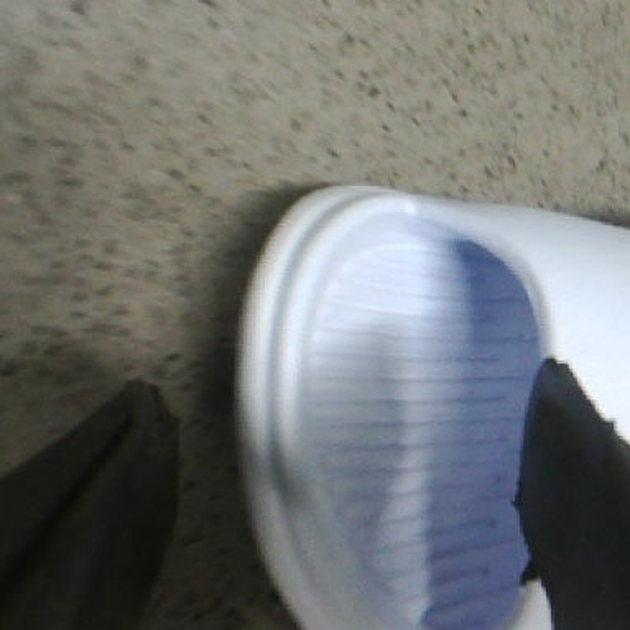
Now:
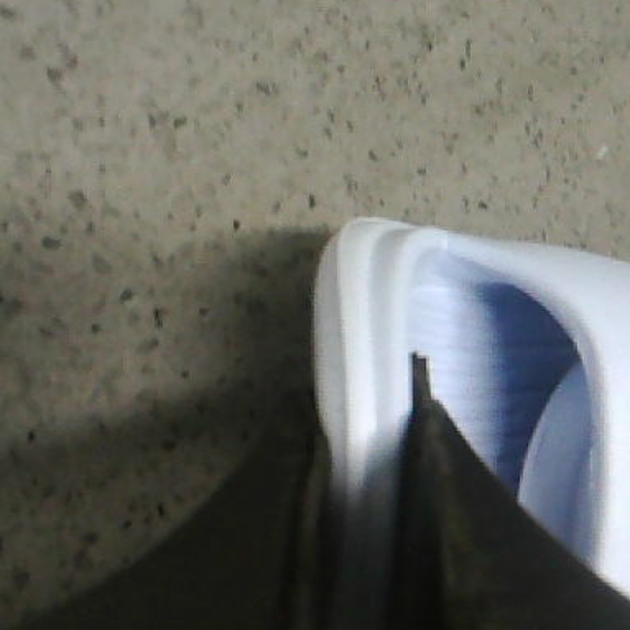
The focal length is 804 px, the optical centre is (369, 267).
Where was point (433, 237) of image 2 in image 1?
moved
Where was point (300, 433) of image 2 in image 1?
on the gripper
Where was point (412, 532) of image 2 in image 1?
on the gripper
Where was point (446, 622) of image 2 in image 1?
on the gripper
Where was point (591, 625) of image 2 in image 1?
on the gripper
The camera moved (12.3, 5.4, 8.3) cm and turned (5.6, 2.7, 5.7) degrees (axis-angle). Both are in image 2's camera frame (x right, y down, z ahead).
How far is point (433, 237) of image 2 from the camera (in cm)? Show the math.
In image 1: it moved, so can't triangulate
Depth: about 15.0 cm
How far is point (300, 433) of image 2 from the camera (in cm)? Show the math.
In image 1: it moves with the camera, so can't triangulate
Depth: about 10.8 cm
